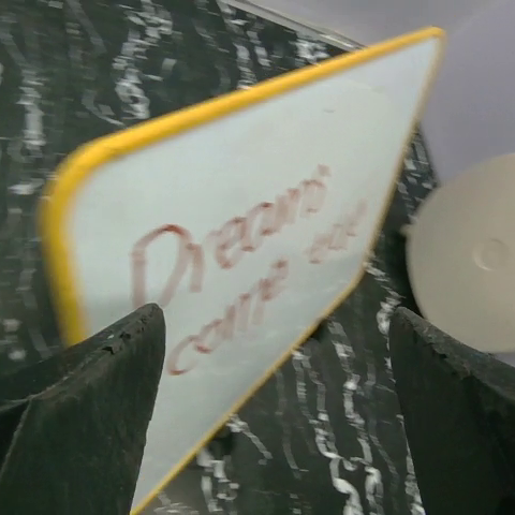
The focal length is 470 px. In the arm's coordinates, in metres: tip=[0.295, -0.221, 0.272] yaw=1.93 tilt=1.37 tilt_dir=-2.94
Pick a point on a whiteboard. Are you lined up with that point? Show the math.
Whiteboard: at (212, 209)
Where the gripper would land, going straight down: (54, 405)
Error right in the image ~ 0.002 m
Error up in the image ~ 0.065 m
Image right, in the arm's axes = (cos(yaw), sin(yaw)) = (cos(1.93), sin(1.93)) = (-0.352, 0.936)
Image up, in the arm's axes = (-sin(yaw), cos(yaw)) = (-0.936, -0.352)
Move = error right * image right + error up * image up = 0.002 * (-0.352, 0.936) + 0.065 * (-0.936, -0.352) = (-0.062, -0.021) m
Target = tip + move = (0.295, -0.221) + (-0.062, -0.021) = (0.233, -0.242) m
Distance to move = sqrt((-0.062)**2 + (-0.021)**2) = 0.065 m
Lined up (within 0.02 m)? 0.065 >= 0.02, so no
